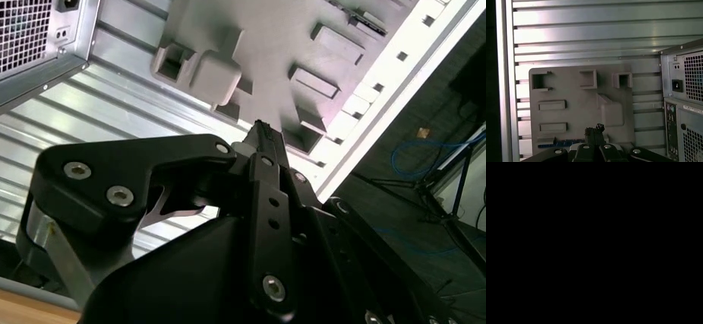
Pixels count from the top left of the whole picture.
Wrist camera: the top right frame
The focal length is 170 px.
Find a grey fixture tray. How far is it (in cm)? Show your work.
Location: (575, 92)
Edge pixels: (530, 111), (633, 106)
Span in the image = √((633 - 530)² + (111 - 106)²) = 103 px
True span ≈ 21.8 cm
Distance from the camera = focal length × true span / span in the image = 170 × 21.8 / 103 = 36.0 cm
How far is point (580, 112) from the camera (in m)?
0.357
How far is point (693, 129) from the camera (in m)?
0.268
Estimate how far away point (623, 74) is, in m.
0.332
